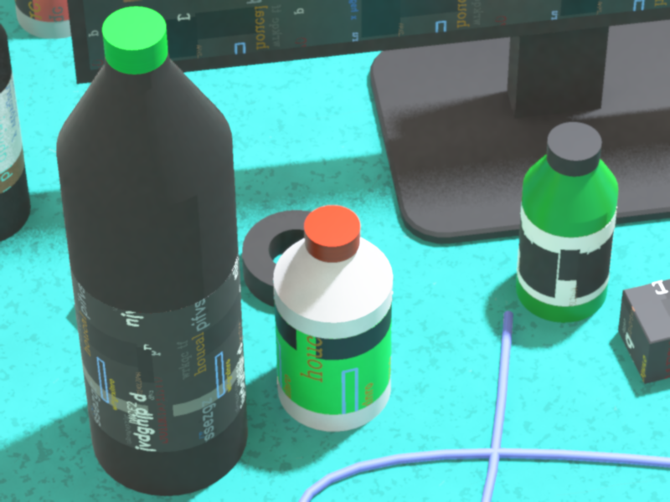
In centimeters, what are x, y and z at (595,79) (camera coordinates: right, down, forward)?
(16.1, -10.6, 158.9)

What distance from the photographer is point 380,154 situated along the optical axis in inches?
62.89

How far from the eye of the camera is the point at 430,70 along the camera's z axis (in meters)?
1.633

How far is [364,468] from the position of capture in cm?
142.9

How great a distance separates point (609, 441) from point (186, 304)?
279 millimetres

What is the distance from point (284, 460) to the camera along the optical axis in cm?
143.8

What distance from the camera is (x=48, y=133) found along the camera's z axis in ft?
5.288

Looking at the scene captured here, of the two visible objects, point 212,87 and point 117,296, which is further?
point 212,87

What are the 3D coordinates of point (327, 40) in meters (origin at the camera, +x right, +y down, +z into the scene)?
(-0.005, -0.124, 1.517)

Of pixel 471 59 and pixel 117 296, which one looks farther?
pixel 471 59

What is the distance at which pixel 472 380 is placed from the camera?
147.6 centimetres

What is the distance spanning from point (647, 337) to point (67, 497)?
13.23 inches

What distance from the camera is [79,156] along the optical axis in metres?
1.255

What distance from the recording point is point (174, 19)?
4.876 ft

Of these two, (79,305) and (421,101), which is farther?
(421,101)

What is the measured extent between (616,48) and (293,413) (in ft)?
1.169

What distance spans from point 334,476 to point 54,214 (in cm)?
26.5
